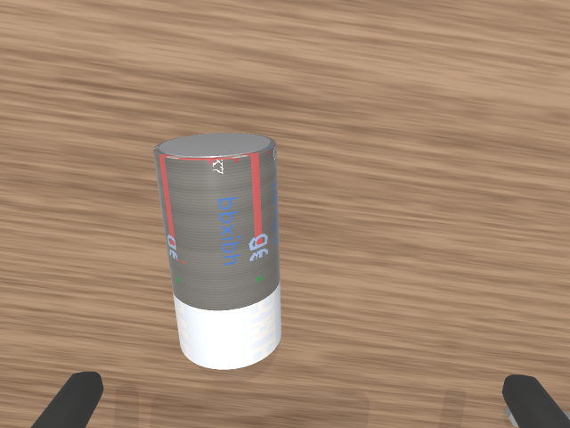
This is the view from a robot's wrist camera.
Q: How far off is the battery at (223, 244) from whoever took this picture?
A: It's 8 cm away.
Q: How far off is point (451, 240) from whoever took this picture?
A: It's 11 cm away.
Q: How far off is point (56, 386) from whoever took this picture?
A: It's 13 cm away.
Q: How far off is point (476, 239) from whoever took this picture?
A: It's 11 cm away.
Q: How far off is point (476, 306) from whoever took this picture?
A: It's 12 cm away.
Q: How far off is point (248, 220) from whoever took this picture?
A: It's 8 cm away.
